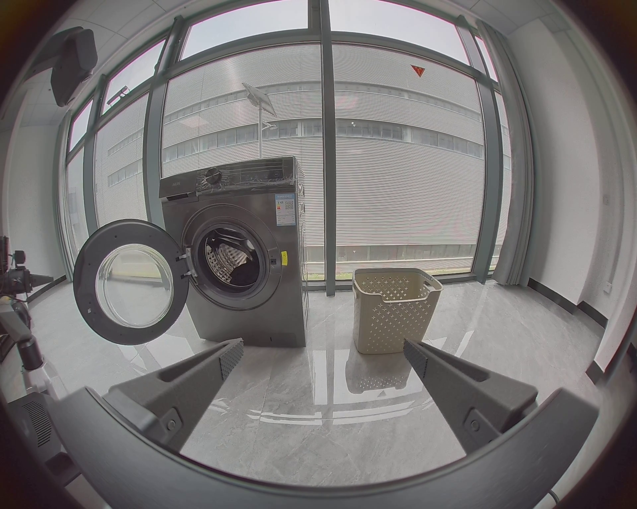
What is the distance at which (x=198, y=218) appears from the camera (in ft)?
1.898

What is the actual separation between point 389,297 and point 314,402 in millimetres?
621

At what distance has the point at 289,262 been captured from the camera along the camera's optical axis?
632 mm

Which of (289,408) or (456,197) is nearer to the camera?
(289,408)

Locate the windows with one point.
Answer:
(398,165)

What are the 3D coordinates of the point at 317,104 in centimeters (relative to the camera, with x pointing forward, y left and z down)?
(98.1, 0.9, -104.8)

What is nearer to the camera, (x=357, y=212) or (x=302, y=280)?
(x=302, y=280)

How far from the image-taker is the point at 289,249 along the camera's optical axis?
616mm

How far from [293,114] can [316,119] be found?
0.164 metres

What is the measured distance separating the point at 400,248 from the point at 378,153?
73.9cm

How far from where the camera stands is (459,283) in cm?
131.6

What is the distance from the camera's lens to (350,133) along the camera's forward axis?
1.018 m

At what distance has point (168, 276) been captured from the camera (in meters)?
0.533

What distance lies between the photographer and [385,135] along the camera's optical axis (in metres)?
1.021

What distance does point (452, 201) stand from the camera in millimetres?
1168

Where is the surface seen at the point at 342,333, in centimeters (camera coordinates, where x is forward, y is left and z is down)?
(88.0, -13.1, 42.9)

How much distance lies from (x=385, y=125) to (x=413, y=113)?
27.3 centimetres

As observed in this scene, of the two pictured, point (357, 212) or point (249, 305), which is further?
point (357, 212)
